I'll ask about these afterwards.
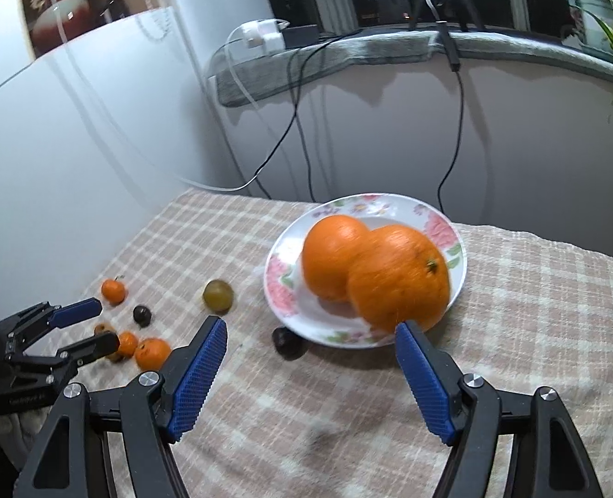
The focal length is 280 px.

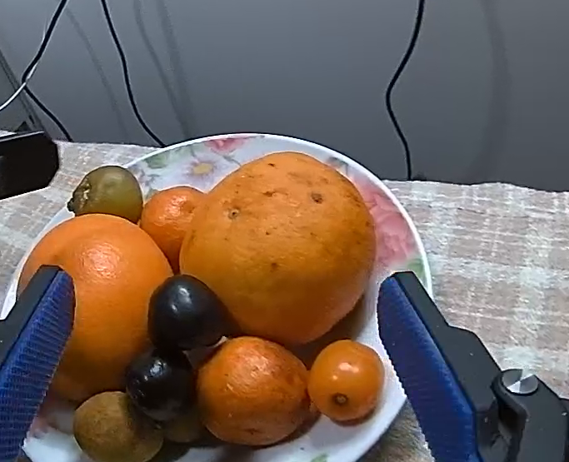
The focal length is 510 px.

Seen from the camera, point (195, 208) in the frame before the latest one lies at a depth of 46 cm.
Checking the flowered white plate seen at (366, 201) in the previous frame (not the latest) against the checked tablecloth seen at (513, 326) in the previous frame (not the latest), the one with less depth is the checked tablecloth.
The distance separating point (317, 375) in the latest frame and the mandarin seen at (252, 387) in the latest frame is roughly 2 cm.
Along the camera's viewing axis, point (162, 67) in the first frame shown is 42 cm out.
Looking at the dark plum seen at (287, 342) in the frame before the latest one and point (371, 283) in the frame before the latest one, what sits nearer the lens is point (371, 283) in the frame before the latest one.
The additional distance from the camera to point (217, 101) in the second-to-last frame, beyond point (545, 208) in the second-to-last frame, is 21 cm.
